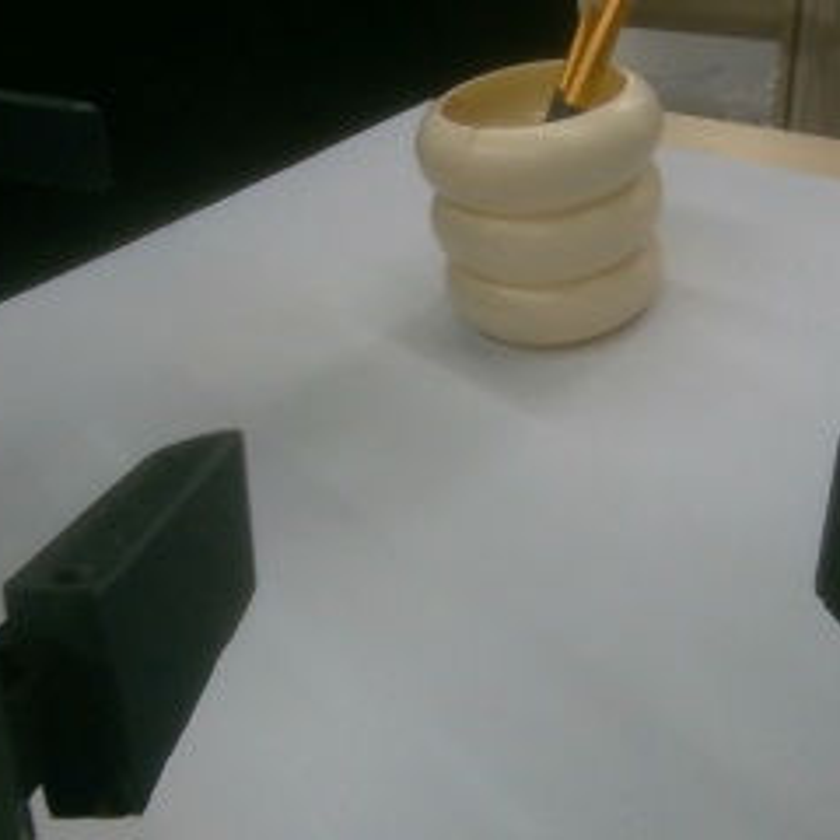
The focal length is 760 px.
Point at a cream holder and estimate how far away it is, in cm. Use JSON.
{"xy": [544, 215], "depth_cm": 30.2}
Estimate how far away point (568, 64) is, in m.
0.329
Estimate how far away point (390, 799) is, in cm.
20.3
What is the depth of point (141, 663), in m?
0.070
